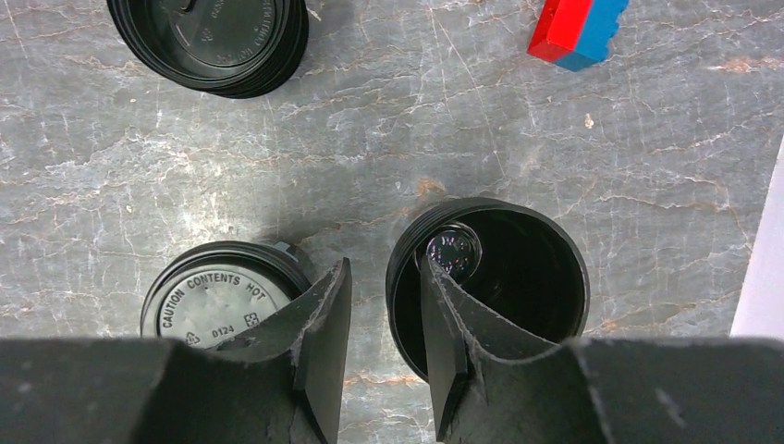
The remaining forward travel before the fingers are even with the black cup at column 502, row 249 is 7 centimetres.
Measured left/right from the fingertips, the black cup at column 502, row 249 sits 7 centimetres right.
